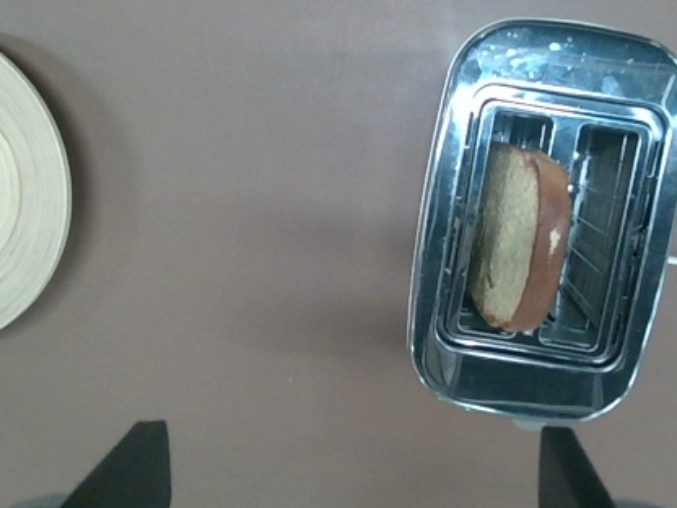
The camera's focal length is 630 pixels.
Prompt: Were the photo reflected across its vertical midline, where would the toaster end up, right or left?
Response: left

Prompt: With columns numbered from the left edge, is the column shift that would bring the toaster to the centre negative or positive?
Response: negative

